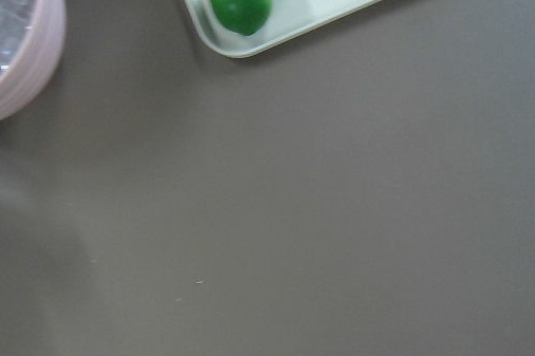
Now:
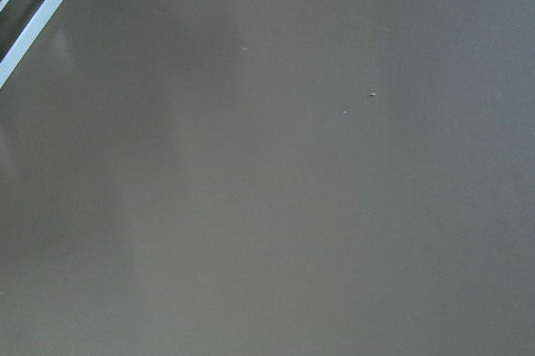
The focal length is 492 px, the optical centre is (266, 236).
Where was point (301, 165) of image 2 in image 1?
[148, 346]
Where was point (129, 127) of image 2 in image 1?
[11, 334]
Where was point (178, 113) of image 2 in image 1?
[47, 318]
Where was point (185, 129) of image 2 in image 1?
[54, 330]
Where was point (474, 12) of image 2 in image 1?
[267, 205]
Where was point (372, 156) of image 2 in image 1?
[204, 332]
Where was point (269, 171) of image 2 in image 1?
[123, 355]
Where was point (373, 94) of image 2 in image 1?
[197, 281]
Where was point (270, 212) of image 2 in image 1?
out of view
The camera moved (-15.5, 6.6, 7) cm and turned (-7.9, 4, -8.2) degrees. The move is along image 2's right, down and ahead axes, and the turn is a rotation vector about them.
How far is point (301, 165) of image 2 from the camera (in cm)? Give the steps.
Same point in image 1: (148, 346)
Lens distortion: small
With the camera's turn undone = (148, 346) rotated by (7.9, -4, 8.2) degrees = (104, 258)
Disparity in x = 104 - 301 = -197 px
Pixels from centre = 104 - 266 = -162 px
Depth = (focal length × move right - pixels from centre × move ahead) / disparity = (492 × (-15.5) - (-162) × 7) / (-197) = (-7626 - (-1134)) / (-197) = -6492 / (-197) = 33.0 cm
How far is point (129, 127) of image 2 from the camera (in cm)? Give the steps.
Same point in image 1: (11, 334)
Lens distortion: small
With the camera's turn undone = (11, 334) rotated by (7.9, -4, 8.2) degrees = (-38, 227)
Disparity in x = -38 - 129 = -167 px
Pixels from centre = -38 - 266 = -304 px
Depth = (focal length × move right - pixels from centre × move ahead) / disparity = (492 × (-15.5) - (-304) × 7) / (-167) = (-7626 - (-2128)) / (-167) = -5498 / (-167) = 32.9 cm
